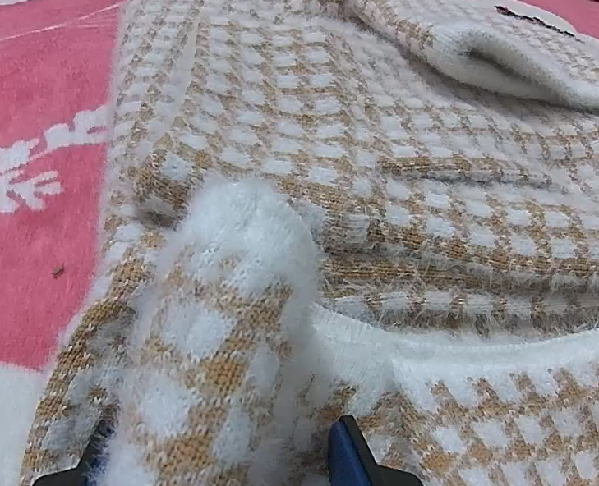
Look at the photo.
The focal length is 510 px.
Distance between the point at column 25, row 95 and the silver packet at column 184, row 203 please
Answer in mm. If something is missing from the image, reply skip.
skip

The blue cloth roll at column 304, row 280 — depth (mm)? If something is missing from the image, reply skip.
skip

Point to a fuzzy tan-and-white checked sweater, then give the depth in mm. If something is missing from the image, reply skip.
column 511, row 181, 162 mm

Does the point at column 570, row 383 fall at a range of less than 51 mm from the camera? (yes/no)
no

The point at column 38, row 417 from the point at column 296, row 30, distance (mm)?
My estimate is 168 mm.

